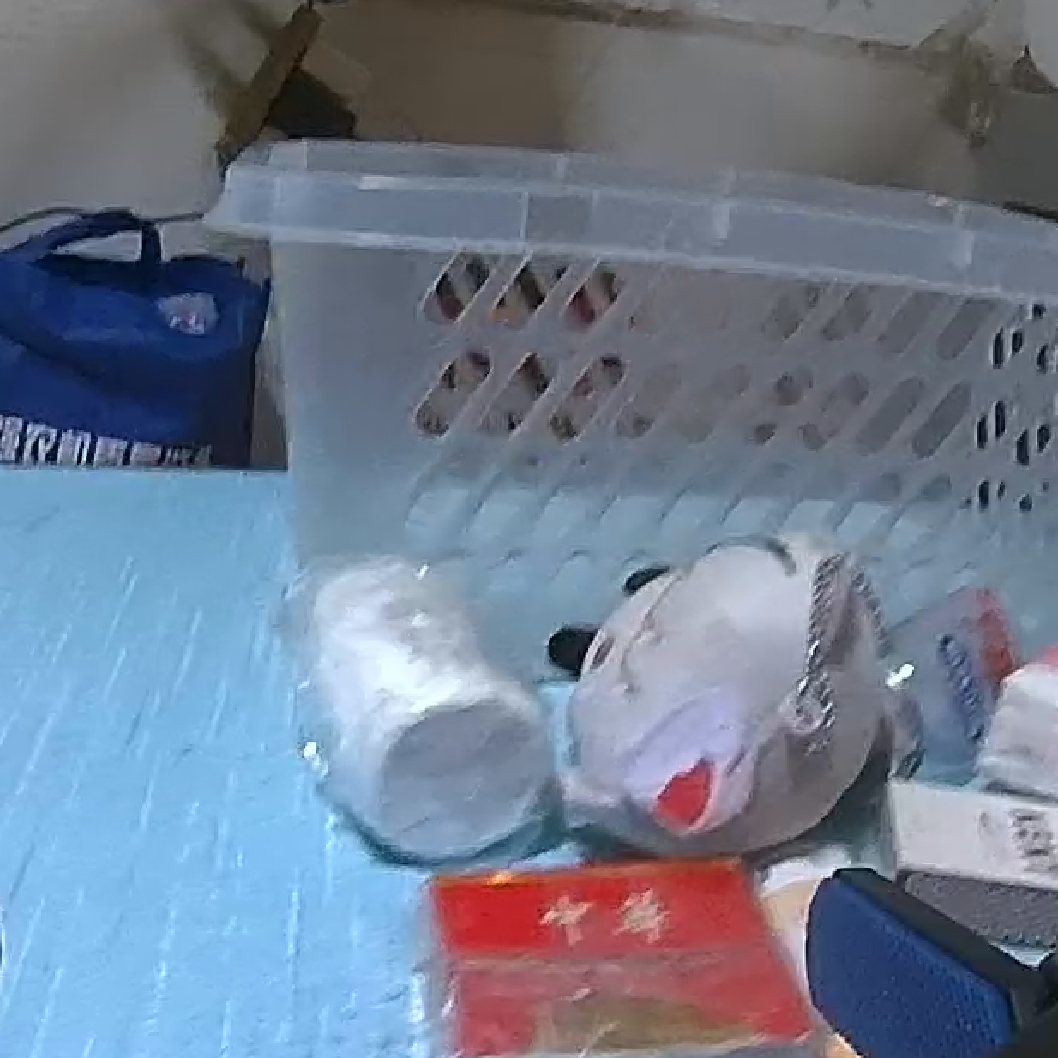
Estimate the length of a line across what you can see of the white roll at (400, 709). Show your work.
True size ≈ 4.6 cm
Opposite edges: (306, 720), (534, 694)
Size in pixels = sqrt((534 - 306)^2 + (720 - 694)^2) = 229 px
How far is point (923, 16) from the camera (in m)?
1.149
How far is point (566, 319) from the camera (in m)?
0.266
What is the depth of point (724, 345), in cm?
27.3
